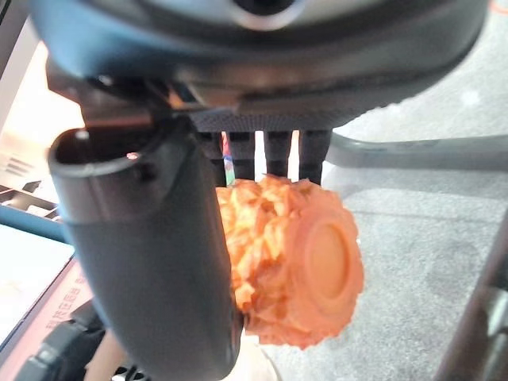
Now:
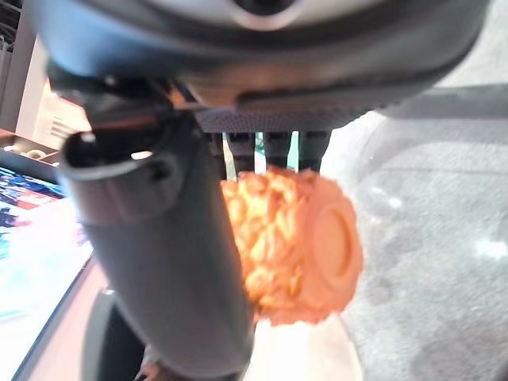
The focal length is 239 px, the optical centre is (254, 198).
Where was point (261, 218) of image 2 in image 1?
moved
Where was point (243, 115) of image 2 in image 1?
on the gripper
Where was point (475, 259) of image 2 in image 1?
[416, 298]
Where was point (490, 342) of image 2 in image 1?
out of view
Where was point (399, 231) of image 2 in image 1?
hidden
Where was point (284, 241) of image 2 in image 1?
moved
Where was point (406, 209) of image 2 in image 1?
hidden
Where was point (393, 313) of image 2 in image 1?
[350, 358]
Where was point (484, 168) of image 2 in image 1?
[416, 212]
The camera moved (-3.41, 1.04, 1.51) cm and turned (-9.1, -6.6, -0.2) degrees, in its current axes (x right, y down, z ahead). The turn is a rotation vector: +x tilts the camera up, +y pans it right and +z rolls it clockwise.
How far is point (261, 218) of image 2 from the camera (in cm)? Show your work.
In image 1: it moved, so can't triangulate
Estimated depth ≈ 9.7 cm
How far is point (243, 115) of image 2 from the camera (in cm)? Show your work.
In image 1: it moves with the camera, so can't triangulate
Estimated depth ≈ 6.4 cm
